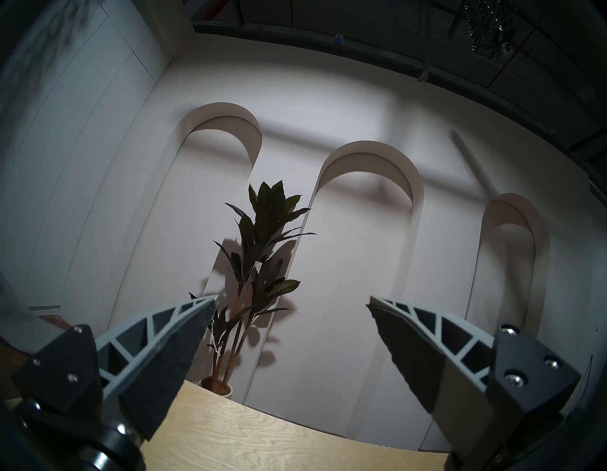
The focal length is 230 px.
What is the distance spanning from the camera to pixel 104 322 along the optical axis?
1.645 metres

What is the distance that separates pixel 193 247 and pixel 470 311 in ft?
7.397

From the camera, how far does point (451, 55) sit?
8.945 ft

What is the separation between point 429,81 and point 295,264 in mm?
2037

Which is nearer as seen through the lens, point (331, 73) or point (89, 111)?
point (89, 111)

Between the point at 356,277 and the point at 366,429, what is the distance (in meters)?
1.049

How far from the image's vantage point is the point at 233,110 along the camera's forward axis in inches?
74.67

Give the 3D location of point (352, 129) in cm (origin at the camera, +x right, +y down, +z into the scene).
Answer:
(42.2, -82.1, 176.4)

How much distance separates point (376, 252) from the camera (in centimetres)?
176.3

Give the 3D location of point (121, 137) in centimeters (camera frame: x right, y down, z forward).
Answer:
(-151.5, -81.9, 173.8)

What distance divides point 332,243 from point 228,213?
0.864 m

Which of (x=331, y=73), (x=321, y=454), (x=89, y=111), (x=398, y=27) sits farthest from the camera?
(x=398, y=27)

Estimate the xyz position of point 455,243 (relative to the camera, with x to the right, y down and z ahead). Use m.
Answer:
(1.132, 0.070, 1.572)

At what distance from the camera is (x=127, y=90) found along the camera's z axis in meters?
1.588

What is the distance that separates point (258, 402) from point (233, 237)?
3.988ft

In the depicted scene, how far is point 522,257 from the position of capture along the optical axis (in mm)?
1719

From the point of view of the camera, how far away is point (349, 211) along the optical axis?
1.836 m

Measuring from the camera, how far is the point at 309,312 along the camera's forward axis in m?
1.690

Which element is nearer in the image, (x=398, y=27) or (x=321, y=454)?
(x=321, y=454)

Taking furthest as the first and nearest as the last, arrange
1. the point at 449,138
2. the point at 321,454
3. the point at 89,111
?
the point at 449,138, the point at 89,111, the point at 321,454

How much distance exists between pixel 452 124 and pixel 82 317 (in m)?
3.444

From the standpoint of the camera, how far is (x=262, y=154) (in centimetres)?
173.1
